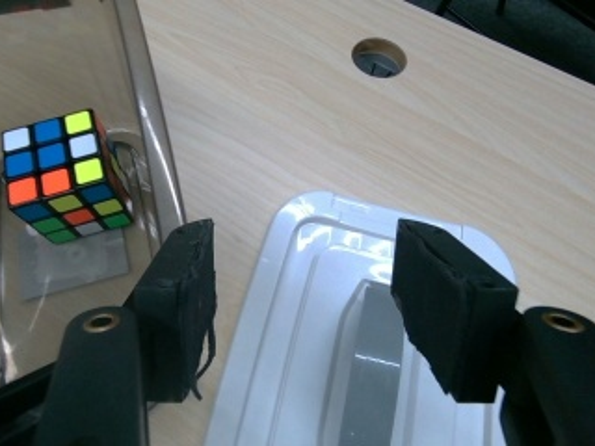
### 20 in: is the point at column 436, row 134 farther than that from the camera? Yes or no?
no

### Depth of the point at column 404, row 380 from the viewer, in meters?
~0.251 m

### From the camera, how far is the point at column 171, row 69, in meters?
~0.342 m

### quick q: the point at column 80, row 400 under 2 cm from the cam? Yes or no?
no

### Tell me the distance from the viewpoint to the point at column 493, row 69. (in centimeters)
~37.7 cm

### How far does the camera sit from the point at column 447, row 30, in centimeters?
~39.4 cm

